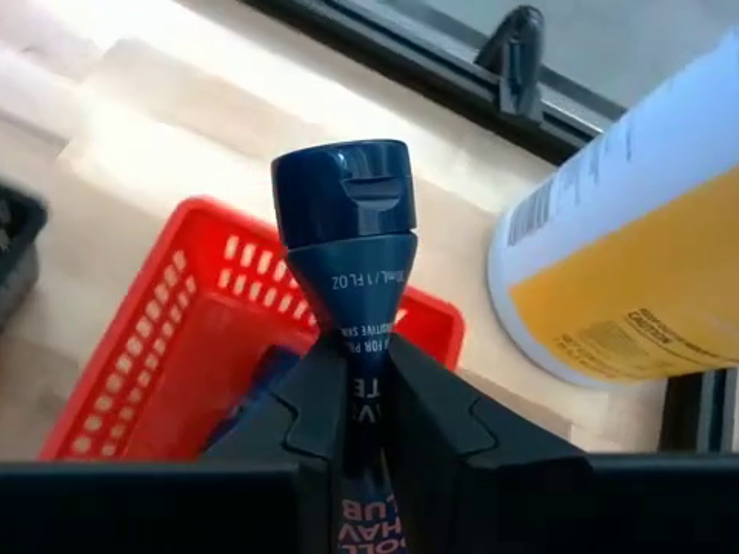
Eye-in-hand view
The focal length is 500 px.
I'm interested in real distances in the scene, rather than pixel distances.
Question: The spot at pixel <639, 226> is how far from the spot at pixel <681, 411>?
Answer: 127 millimetres.

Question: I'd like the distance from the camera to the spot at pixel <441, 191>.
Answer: 273 millimetres.

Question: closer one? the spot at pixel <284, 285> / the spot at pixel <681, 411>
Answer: The spot at pixel <284, 285>.

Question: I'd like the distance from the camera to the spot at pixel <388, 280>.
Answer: 95 millimetres.

